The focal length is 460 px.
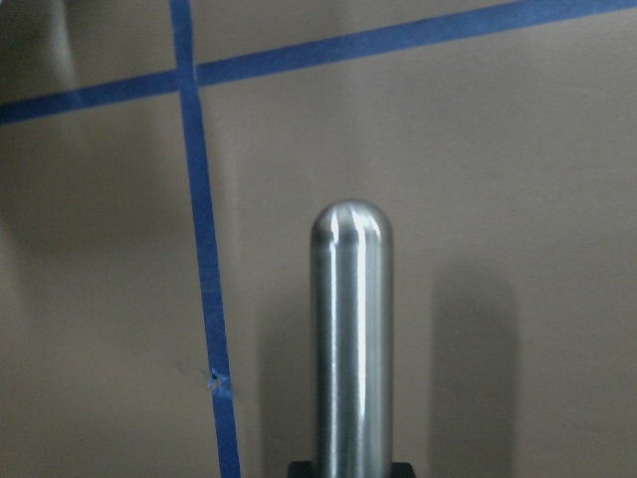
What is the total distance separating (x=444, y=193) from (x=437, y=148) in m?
0.017

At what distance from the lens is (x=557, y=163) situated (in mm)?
167

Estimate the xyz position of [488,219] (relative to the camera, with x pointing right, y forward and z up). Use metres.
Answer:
(0.064, 0.174, 0.008)

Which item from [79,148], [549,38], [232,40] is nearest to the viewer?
[549,38]

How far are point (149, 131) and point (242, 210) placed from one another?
0.056 meters

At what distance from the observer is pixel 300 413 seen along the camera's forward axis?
19.6 cm

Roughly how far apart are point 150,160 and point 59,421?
0.136m

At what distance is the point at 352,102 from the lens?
0.184 m

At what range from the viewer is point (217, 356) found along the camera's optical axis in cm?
20.3

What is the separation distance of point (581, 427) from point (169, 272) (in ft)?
0.579

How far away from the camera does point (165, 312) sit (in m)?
0.209

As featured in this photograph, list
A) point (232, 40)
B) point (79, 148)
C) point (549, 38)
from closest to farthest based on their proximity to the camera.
point (549, 38)
point (232, 40)
point (79, 148)

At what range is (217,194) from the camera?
19.9cm

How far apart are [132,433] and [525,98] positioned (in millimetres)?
221

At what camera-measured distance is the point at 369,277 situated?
151 millimetres

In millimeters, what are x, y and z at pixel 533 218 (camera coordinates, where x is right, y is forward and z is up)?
(79, 170, 9)

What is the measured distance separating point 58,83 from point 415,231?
0.583 feet

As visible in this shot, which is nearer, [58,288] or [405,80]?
[405,80]

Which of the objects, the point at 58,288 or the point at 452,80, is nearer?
the point at 452,80

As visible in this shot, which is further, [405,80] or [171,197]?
[171,197]

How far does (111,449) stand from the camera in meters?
0.219

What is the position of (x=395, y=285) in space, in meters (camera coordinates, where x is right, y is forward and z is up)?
(0.030, 0.183, -0.017)

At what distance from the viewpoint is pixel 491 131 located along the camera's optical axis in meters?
0.172
